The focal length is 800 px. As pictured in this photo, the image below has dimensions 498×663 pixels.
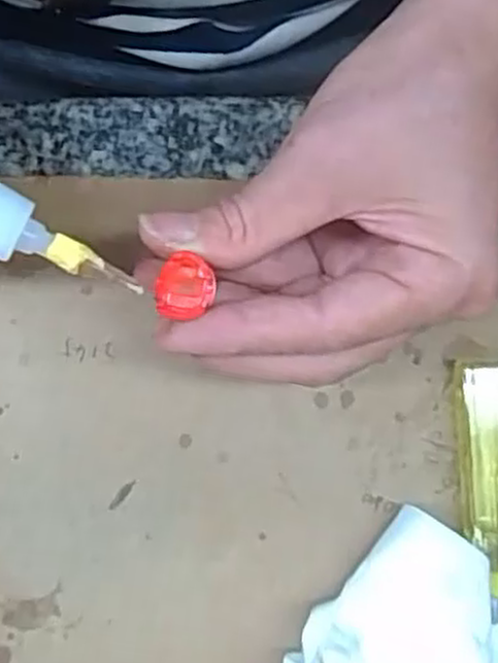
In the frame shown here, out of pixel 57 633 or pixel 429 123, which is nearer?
pixel 429 123

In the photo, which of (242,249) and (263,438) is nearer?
(242,249)

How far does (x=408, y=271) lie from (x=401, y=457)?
0.248ft

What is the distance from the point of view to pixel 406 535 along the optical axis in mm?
245

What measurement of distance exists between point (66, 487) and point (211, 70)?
0.696 feet

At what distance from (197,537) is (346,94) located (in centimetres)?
13.8

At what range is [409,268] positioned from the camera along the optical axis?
202 mm

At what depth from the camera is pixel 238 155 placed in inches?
10.50

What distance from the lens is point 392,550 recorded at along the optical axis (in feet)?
0.805

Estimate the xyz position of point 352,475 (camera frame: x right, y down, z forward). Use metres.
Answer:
(0.031, 0.042, 0.255)

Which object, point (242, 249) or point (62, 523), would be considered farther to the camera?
point (62, 523)

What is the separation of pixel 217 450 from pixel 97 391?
0.041 m

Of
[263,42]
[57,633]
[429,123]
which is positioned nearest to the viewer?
[429,123]

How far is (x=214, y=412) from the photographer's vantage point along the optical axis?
0.838 feet

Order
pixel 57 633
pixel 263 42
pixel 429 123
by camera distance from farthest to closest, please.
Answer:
pixel 263 42 → pixel 57 633 → pixel 429 123

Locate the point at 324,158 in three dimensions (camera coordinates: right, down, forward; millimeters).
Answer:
(19, -44, 200)

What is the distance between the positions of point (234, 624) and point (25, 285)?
0.120 metres

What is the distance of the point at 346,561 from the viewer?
0.829ft

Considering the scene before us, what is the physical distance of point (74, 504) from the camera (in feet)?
0.826

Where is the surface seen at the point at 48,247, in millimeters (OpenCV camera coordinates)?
(-49, -21, 192)

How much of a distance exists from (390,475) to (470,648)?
0.161ft

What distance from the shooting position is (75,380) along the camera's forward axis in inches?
10.04

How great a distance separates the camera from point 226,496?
25.3 cm
